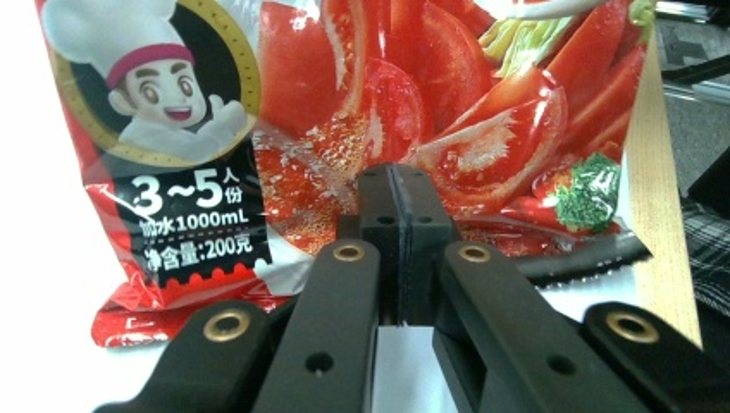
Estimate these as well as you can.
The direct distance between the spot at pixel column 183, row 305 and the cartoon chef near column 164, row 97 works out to 2.4 inches.
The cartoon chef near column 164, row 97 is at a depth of 3.9 inches.
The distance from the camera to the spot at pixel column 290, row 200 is 4.3 inches.
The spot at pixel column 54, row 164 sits 5.3 inches from the camera.
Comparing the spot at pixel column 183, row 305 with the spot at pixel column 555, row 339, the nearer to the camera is the spot at pixel column 555, row 339.
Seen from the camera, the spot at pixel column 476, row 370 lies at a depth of 2.8 inches.
